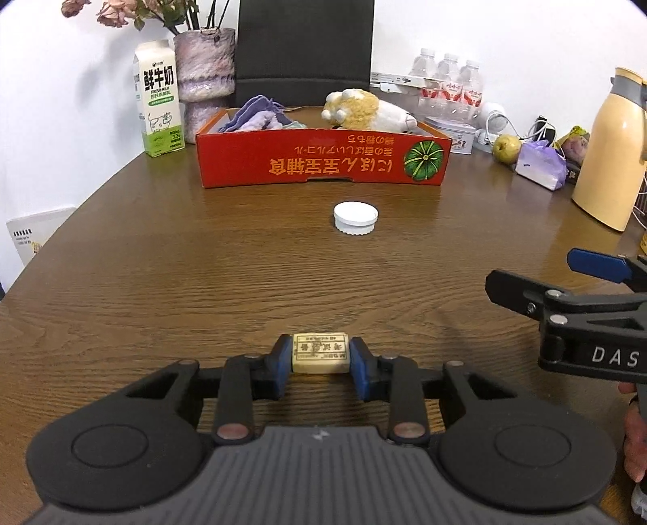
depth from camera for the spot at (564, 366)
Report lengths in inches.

That's 3.4 inches.

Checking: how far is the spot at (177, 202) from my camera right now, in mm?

327 millimeters.

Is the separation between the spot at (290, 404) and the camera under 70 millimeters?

no

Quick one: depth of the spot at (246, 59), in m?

0.452 meters, roughly.

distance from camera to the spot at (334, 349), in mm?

151 millimeters, roughly.

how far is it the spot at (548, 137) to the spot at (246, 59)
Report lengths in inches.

About 31.4 inches apart.

